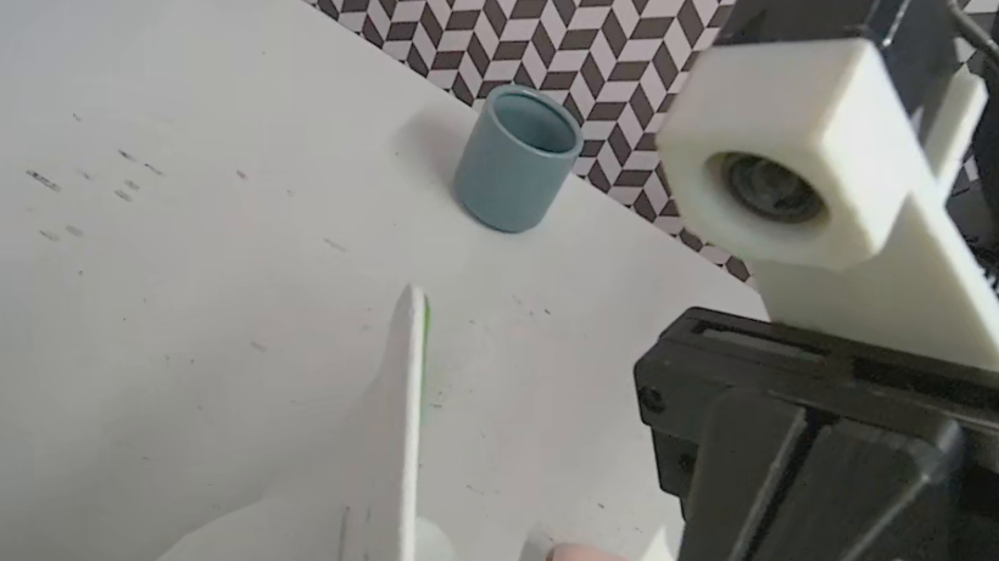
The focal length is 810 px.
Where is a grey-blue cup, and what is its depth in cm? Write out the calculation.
Location: (519, 156)
Edge pixels: (480, 220), (547, 96)
Size in the image = √((547 - 480)² + (220 - 96)²) = 141 px
True size ≈ 10.3 cm
Distance from the camera = focal length × true size / size in the image = 810 × 10.3 / 141 = 59.2 cm
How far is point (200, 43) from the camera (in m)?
0.61
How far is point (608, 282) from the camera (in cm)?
61.0
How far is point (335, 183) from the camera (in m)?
0.57
